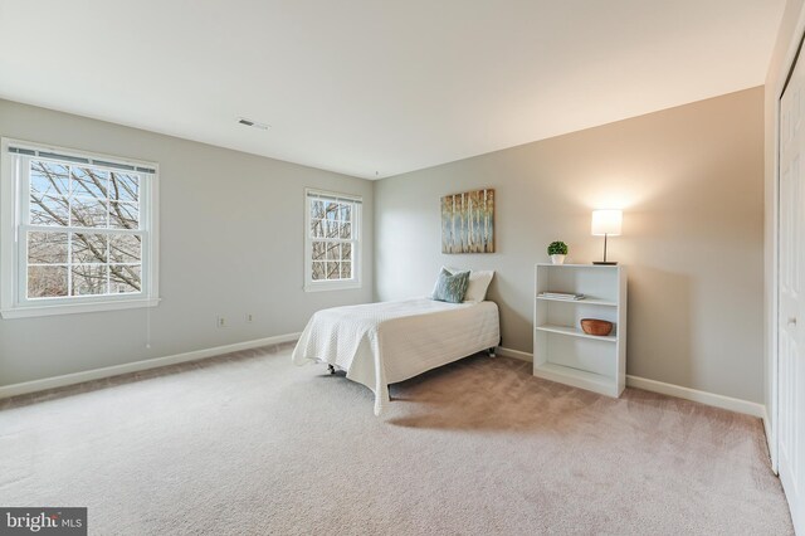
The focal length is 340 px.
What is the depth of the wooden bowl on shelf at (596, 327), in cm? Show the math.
Endpoints: (580, 324), (613, 327)
True span ≈ 30.1 cm
Span in the image = √((613 - 580)² + (327 - 324)²) = 33 px
Distance = focal length × true span / span in the image = 340 × 30.1 / 33 = 310.1 cm
